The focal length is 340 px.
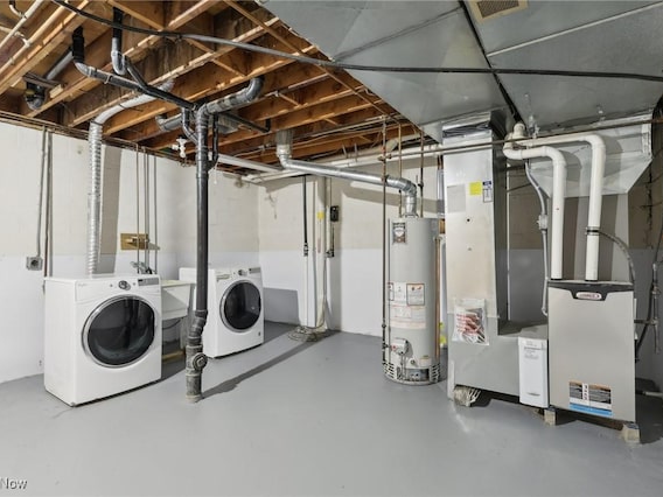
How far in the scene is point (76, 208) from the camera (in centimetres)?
336

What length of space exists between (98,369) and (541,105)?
11.6ft

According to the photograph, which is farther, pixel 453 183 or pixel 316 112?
pixel 316 112

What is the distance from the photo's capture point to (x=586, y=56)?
5.20 feet

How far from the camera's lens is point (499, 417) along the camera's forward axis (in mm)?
2254

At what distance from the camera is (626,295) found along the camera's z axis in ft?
6.34

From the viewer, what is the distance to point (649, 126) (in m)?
2.04

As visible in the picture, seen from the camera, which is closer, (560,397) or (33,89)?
(560,397)

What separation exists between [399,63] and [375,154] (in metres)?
2.30

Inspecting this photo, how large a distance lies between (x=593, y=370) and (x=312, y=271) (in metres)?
3.41

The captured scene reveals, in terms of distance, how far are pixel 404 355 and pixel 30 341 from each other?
10.8ft

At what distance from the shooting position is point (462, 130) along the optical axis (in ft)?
7.99

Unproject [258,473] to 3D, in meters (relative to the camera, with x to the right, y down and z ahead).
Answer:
(-0.37, 1.15, 1.72)

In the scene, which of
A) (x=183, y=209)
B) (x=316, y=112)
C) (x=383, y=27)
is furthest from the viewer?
(x=183, y=209)

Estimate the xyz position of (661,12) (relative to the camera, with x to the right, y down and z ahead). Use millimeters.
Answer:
(1283, -920, 1297)

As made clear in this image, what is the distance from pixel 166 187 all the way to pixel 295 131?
1757 millimetres

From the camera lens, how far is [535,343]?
85.3 inches

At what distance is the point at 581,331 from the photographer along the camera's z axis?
2.03 meters

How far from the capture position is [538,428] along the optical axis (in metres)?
2.10

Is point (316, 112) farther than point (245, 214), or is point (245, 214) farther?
point (245, 214)

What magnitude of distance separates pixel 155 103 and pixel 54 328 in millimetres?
2007

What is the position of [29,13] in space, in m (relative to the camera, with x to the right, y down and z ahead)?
(-1.55, -1.21, 1.75)

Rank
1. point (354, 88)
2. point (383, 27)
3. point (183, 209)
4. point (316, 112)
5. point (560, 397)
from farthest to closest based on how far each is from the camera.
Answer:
point (183, 209), point (316, 112), point (354, 88), point (560, 397), point (383, 27)
